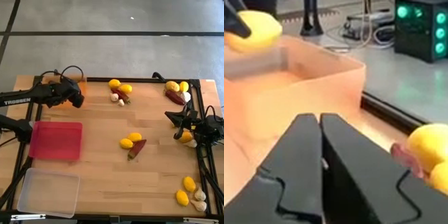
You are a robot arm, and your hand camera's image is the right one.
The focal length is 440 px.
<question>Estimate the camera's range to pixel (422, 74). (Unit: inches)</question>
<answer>That's 128.7 in.</answer>
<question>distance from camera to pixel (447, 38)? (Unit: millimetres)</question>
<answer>Its depth is about 3479 mm.</answer>
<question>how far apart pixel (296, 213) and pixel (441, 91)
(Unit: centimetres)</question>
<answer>Roughly 297.1 cm in a straight line.</answer>
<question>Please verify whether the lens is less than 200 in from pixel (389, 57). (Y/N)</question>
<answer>Y.</answer>
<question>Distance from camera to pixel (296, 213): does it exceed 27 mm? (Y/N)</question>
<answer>Y.</answer>
